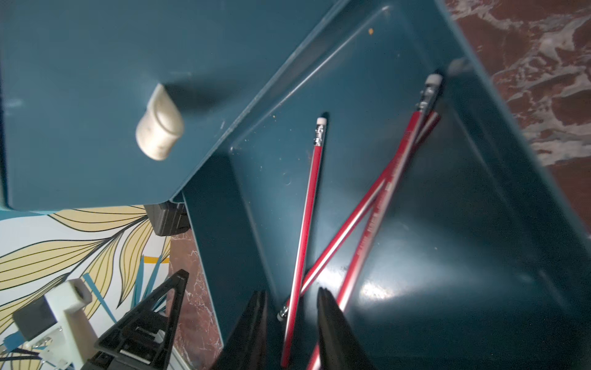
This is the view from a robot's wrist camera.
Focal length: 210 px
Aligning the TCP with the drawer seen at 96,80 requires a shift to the left.
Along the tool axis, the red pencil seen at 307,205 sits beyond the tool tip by 7.3 centimetres.
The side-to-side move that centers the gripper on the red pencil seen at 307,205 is 1.2 centimetres right.
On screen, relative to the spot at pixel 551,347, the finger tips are higher.
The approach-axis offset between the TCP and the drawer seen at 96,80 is 0.9 centimetres.
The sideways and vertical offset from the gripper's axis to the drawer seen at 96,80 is 6.2 centimetres left and 8.5 centimetres up.
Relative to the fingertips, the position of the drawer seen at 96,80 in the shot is higher.
